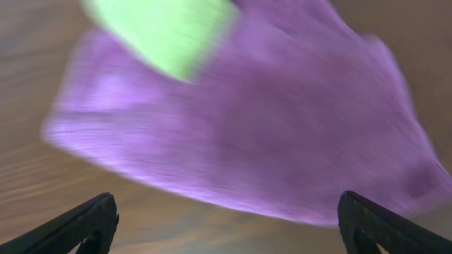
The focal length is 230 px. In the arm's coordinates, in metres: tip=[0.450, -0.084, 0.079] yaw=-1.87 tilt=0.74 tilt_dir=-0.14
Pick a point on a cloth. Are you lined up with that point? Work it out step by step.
Cloth: pixel (292, 130)
Going straight down, the gripper lands at: (240, 203)
Offset right in the image ≈ 0.044 m
Offset up in the image ≈ 0.058 m
Image right, in the arm's axes = (cos(yaw), sin(yaw)) = (cos(-1.87), sin(-1.87)) = (-0.295, -0.956)
Image up, in the arm's axes = (-sin(yaw), cos(yaw)) = (0.956, -0.295)
Move = offset right × image right + offset up × image up = 0.044 × (-0.295, -0.956) + 0.058 × (0.956, -0.295) = (0.042, -0.059) m
Target = tip + move = (0.450, -0.084) + (0.042, -0.059) = (0.492, -0.143) m
Distance to move = √(0.042² + (-0.059)²) = 0.072 m
Lined up (within 0.02 m)? 0.072 ≥ 0.02, so no
